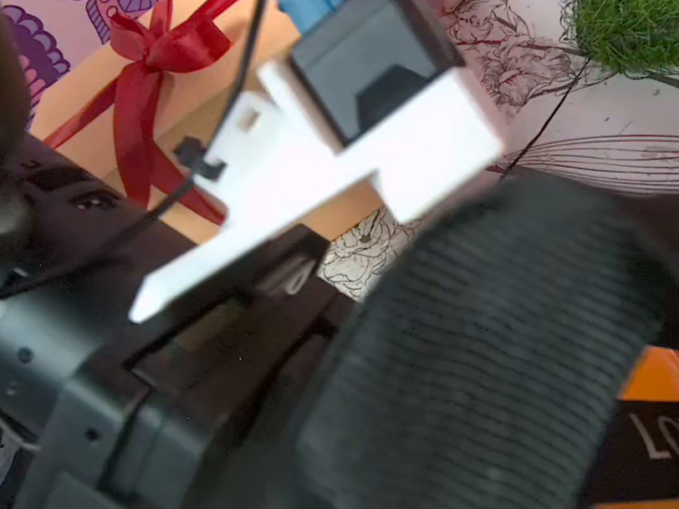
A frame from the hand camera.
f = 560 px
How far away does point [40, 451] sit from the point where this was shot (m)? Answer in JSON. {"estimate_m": 0.128}
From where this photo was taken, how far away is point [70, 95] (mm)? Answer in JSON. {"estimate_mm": 419}
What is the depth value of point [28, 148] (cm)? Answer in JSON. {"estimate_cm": 16.9}
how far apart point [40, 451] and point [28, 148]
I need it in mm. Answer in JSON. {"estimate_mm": 80}
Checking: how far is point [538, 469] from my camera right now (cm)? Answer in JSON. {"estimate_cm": 6.3}
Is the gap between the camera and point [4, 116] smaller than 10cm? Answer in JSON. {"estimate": false}
